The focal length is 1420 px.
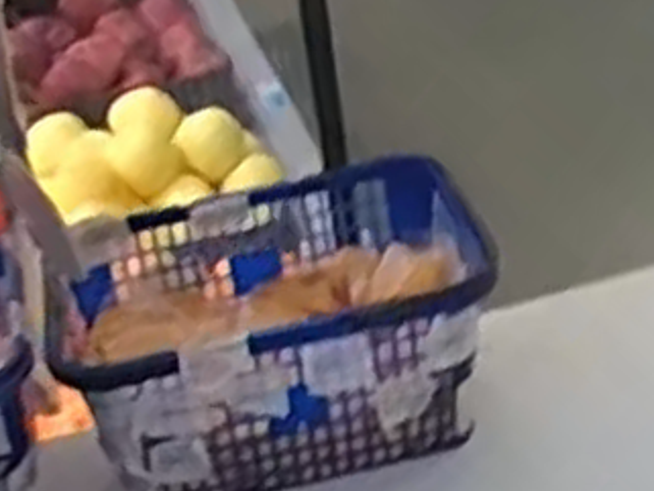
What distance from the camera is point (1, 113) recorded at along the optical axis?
148.2 cm

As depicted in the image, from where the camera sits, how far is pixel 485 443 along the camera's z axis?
2.948 feet

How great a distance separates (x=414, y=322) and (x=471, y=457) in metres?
0.115

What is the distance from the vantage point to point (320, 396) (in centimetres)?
84.3

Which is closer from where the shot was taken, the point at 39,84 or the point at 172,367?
the point at 172,367

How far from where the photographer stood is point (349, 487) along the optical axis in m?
0.894

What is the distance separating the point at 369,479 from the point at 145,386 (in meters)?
0.167

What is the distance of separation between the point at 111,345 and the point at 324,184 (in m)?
0.181

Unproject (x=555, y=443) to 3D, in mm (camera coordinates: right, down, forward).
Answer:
(143, 124, 888)

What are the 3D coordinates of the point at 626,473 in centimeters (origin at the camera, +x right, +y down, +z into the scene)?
(18.1, 13.8, 85.6)

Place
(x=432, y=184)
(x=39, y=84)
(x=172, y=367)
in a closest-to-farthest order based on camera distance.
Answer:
(x=172, y=367)
(x=432, y=184)
(x=39, y=84)

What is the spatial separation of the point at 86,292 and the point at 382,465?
0.231 meters

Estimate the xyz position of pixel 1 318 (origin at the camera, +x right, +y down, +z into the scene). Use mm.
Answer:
(-205, 46, 903)

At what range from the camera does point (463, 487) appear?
2.897 ft

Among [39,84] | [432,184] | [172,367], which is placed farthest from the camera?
[39,84]

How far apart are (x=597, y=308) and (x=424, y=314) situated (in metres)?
0.169

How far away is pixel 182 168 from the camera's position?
1750 millimetres

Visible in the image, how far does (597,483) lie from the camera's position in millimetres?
859

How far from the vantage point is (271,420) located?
2.771ft

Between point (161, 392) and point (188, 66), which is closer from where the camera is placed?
point (161, 392)

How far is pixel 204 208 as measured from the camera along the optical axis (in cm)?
96.5

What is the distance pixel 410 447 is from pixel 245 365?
138 mm

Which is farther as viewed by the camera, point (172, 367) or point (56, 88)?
point (56, 88)
